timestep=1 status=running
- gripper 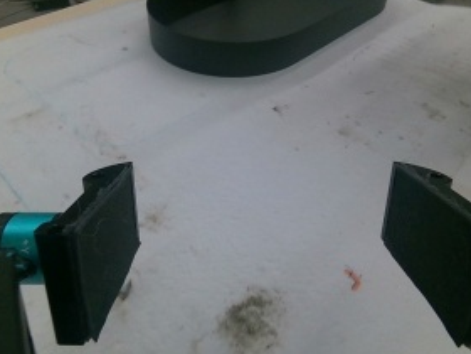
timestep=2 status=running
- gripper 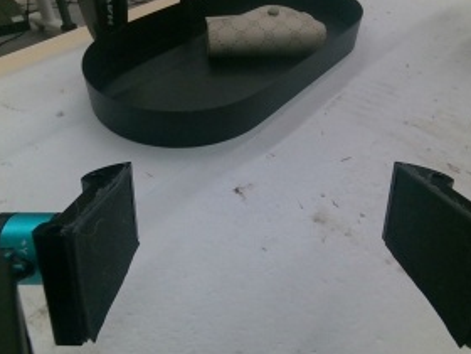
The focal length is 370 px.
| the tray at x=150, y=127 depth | 24.1 centimeters |
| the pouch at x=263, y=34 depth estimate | 32.7 centimeters |
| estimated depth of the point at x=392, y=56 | 36.3 centimeters |
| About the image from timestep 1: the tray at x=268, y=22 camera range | 37.1 centimeters |
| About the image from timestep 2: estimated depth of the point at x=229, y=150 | 25.3 centimeters |
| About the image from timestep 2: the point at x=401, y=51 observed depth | 37.2 centimeters |
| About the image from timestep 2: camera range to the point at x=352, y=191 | 22.8 centimeters |
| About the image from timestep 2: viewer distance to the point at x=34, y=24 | 176.3 centimeters |
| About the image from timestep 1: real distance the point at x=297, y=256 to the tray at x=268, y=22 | 27.1 centimeters |
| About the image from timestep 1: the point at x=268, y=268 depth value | 17.8 centimeters |
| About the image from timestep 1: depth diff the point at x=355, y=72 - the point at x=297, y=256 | 12.7 centimeters |
